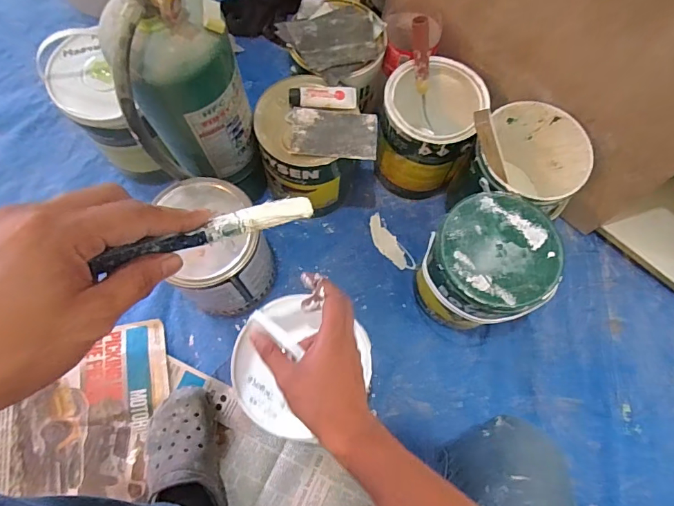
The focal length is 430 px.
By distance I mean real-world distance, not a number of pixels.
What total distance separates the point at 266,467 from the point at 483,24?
0.788m

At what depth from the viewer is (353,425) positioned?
37.0 cm

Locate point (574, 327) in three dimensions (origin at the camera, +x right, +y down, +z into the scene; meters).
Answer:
(0.427, 0.134, 0.780)

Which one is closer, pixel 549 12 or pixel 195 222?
pixel 195 222

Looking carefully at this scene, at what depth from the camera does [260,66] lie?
933 mm

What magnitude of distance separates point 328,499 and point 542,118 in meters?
0.693

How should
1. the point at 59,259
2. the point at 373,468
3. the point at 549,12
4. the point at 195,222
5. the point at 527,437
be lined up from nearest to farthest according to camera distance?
the point at 59,259 → the point at 195,222 → the point at 373,468 → the point at 527,437 → the point at 549,12

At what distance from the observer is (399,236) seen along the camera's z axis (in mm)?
825

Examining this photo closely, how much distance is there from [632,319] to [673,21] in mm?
491

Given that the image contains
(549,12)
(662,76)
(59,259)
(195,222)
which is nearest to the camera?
(59,259)

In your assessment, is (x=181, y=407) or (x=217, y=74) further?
(x=181, y=407)

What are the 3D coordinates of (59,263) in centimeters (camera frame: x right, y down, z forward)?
(-12.9, 0.5, 20.1)

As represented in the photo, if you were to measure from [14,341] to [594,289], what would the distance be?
2.827 ft

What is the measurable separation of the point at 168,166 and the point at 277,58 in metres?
0.491

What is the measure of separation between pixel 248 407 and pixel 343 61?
0.528 meters

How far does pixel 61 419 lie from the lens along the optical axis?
696 mm

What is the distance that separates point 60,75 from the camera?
653 millimetres

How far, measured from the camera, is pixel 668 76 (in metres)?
0.554

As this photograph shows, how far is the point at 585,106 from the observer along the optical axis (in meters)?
0.661

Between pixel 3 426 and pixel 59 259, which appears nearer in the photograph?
pixel 59 259

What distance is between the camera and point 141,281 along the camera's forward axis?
246 mm

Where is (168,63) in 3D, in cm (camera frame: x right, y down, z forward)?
(-17.7, -20.0, 45.7)

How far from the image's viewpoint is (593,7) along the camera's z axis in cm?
58.1
